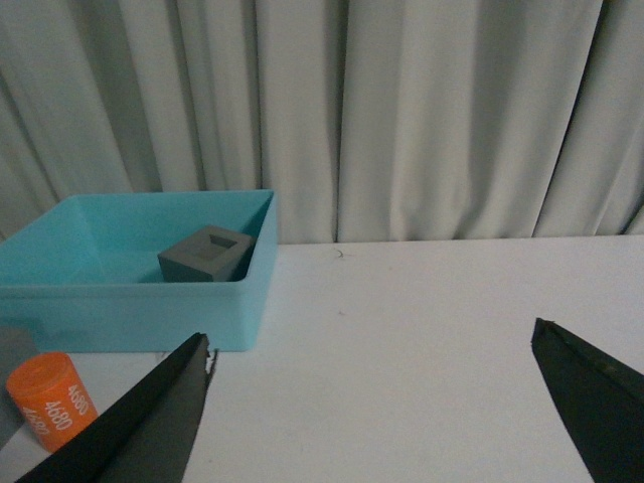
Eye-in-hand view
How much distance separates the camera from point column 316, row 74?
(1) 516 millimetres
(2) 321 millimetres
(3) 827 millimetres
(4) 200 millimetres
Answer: 1
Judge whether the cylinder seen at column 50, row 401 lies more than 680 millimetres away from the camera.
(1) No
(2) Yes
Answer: 1
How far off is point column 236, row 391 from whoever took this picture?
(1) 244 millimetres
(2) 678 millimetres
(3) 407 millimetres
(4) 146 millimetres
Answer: 3
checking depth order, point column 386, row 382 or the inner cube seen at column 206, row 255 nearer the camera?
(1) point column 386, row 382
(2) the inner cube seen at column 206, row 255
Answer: 1
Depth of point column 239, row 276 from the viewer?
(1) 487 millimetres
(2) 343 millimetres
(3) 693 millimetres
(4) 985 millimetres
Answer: 1
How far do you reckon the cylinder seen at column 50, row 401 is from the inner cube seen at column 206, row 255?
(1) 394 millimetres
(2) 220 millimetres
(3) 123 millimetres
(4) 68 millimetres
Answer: 2
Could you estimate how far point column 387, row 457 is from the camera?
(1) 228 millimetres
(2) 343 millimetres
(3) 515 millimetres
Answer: 2
